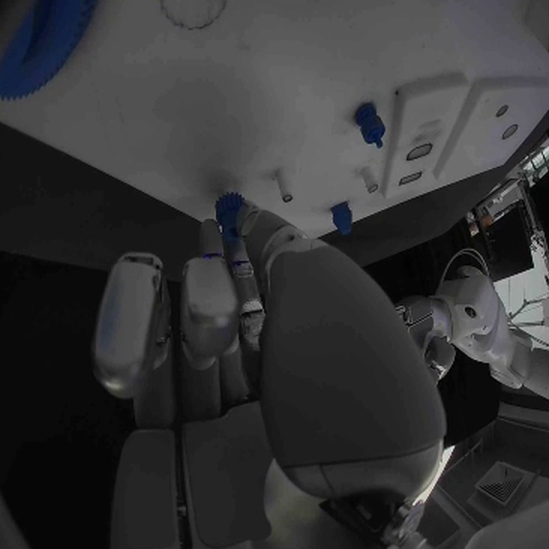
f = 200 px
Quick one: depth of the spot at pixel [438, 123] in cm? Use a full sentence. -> Seen from the camera, the spot at pixel [438, 123] lies at a depth of 10 centimeters.
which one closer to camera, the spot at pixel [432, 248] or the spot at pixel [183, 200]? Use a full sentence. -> In the comparison between the spot at pixel [432, 248] and the spot at pixel [183, 200], the closer to the camera is the spot at pixel [183, 200].
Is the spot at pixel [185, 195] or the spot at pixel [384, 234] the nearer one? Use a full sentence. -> Between the spot at pixel [185, 195] and the spot at pixel [384, 234], the one more in the foreground is the spot at pixel [185, 195].
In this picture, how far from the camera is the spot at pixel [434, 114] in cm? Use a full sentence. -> The range from the camera to the spot at pixel [434, 114] is 9 centimeters.
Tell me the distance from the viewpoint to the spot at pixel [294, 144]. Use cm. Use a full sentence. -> From the lens, the spot at pixel [294, 144] is about 12 centimeters away.
